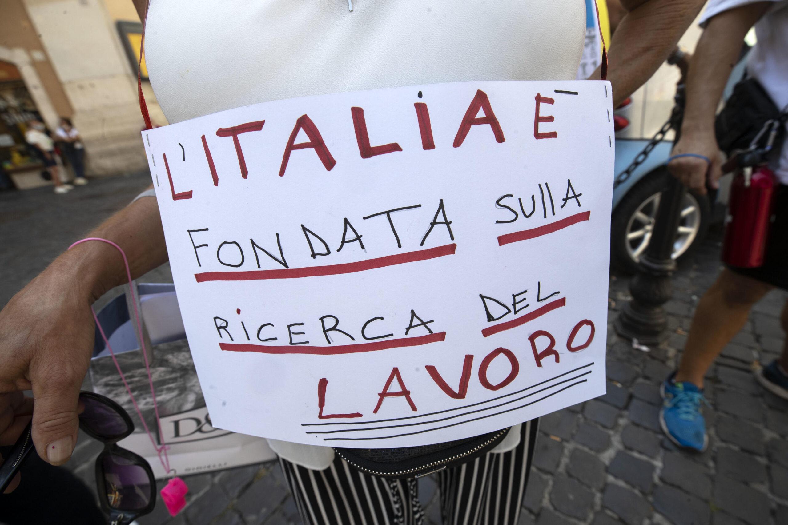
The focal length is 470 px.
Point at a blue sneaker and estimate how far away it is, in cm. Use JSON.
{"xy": [683, 414], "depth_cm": 117.3}
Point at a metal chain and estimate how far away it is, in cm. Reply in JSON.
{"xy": [656, 137], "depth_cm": 126.0}
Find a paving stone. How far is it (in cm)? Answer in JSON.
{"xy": [686, 475], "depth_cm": 109.2}
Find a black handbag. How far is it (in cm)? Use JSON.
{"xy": [419, 456], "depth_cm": 56.0}
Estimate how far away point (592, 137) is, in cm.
50.9
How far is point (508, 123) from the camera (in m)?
0.47
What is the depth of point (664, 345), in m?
1.50
